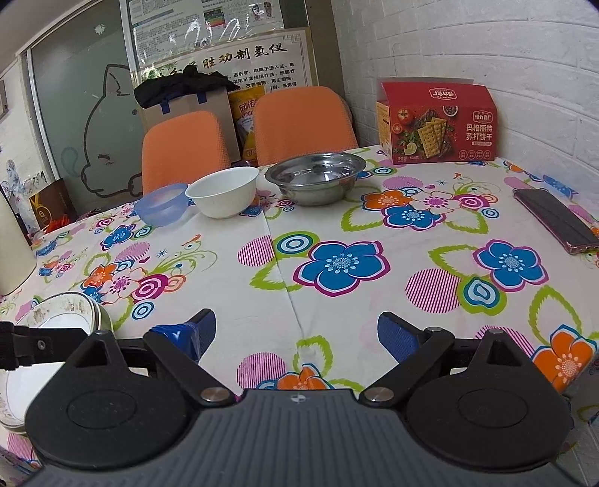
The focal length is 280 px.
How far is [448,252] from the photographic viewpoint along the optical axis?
0.845ft

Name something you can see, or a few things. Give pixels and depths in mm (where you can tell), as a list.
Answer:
- steel bowl (315, 178)
- dark phone (558, 219)
- translucent blue bowl (163, 204)
- white bowl (224, 191)
- red cracker box (436, 122): 429 mm

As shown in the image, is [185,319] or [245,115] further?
[245,115]

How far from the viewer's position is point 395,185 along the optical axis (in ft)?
1.334

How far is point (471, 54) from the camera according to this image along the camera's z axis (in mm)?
416

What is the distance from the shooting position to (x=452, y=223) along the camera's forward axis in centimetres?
30.0

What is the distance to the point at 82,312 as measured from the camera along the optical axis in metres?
0.220

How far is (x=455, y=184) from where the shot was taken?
0.385 meters

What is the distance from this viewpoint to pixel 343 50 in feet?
3.750

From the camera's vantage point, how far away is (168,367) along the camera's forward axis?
6.4 cm

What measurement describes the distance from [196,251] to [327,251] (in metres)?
0.165

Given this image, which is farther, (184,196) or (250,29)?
(250,29)

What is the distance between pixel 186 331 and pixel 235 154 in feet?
4.088

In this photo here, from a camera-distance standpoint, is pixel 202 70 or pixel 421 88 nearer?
pixel 421 88

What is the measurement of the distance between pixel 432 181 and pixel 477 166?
0.137m

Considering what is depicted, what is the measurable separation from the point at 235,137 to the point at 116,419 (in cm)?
130.8

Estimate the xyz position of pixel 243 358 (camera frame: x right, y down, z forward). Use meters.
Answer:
(-0.043, 0.085, 0.196)

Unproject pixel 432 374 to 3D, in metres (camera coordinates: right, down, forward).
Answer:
(0.039, 0.038, 0.069)
